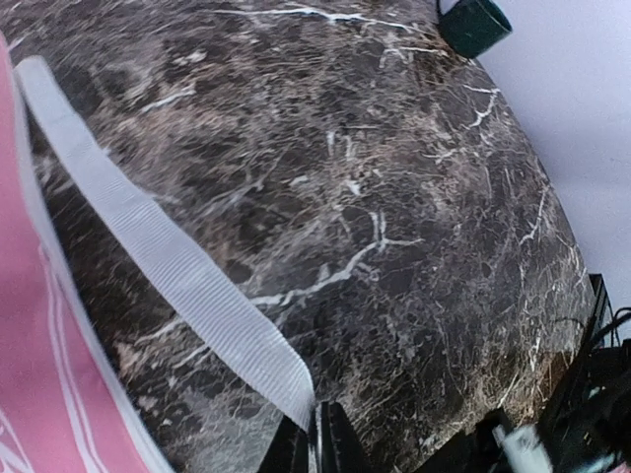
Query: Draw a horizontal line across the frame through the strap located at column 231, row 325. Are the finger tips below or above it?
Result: Below
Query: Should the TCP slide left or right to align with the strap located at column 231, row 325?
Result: Left
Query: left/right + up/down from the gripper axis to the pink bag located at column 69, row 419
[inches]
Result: Left 4.8 inches, down 1.8 inches
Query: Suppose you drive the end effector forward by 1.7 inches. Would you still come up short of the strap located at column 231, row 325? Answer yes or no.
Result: Yes
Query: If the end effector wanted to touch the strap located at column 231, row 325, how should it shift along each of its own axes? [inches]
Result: Left 1.9 inches, down 1.5 inches, forward 3.6 inches
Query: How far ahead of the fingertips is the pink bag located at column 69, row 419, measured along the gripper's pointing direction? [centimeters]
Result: 1.2 centimeters
